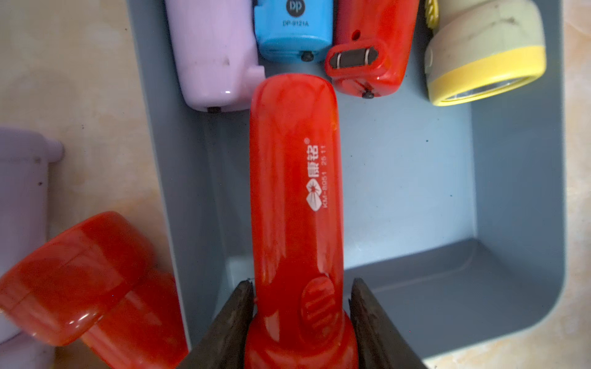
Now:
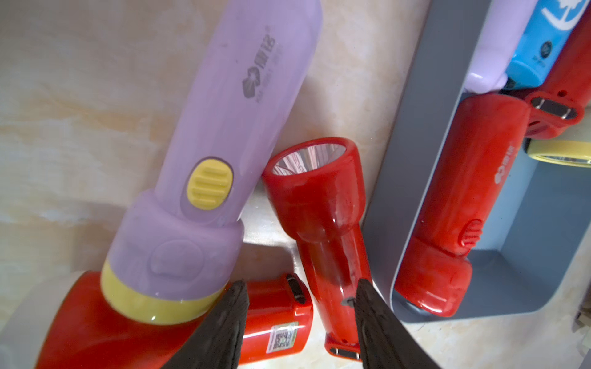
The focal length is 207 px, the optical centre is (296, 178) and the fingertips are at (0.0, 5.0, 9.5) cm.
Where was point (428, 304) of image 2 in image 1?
out of view
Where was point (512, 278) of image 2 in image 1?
[501, 274]
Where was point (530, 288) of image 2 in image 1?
[530, 286]
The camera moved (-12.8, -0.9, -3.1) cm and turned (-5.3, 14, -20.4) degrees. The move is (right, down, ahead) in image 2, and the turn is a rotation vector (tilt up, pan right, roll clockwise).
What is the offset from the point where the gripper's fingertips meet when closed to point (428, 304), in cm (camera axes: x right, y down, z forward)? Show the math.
In image 1: out of view, so can't triangulate
Estimated depth: about 11.5 cm
Right of the camera: about 7.4 cm
Down from the camera: about 6.6 cm
Offset = (right, down, depth) - fingertips = (7.4, 6.6, 11.5) - (0.0, 5.0, 9.5) = (7.4, 1.6, 2.0) cm
Between the fingers? no
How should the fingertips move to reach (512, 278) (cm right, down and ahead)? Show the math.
In image 1: (501, 274)
Lens distortion: small
With the camera's turn undone = (501, 274) rotated by (5.3, -14, 20.4) degrees = (382, 283)
Disparity in x = 382 - 512 = -130 px
Pixels from centre = 382 - 296 = 86 px
Depth = (focal length * move right - pixels from centre * move ahead) / disparity = (207 * (-12.8) - 86 * (-3.1)) / (-130) = (-2649.6 - (-266.6)) / (-130) = -2383 / (-130) = 18.3 cm
Right of the camera: about 19.1 cm
Down from the camera: about 8.4 cm
Offset = (right, down, depth) - fingertips = (19.1, 8.4, 18.3) - (0.0, 5.0, 9.5) = (19.1, 3.4, 8.8) cm
Between the fingers? no
